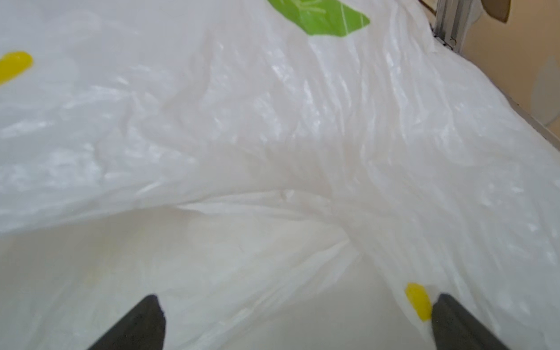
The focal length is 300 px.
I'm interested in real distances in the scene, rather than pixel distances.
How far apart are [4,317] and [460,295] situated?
28.8cm

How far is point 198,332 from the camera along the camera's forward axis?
0.629 ft

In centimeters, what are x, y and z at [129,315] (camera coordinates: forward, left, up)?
(8.7, 4.0, -3.4)

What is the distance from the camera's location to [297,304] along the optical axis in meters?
0.193

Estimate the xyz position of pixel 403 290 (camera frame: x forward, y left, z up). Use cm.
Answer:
(18.6, -7.5, -6.4)

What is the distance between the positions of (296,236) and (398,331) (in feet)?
0.268

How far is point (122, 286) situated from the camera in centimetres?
21.8

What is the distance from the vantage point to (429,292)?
0.593 ft

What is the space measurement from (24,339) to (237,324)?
0.133 metres

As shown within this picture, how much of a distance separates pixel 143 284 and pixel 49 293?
0.216 ft

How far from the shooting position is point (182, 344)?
0.190m

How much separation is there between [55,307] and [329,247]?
185 mm

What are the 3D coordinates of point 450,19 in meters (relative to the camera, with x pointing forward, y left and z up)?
(0.412, -0.254, 0.216)

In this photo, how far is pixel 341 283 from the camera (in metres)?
0.197

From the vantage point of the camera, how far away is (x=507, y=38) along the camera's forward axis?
0.347 m

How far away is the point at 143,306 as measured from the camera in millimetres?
91

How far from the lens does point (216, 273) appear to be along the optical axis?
21.3 centimetres
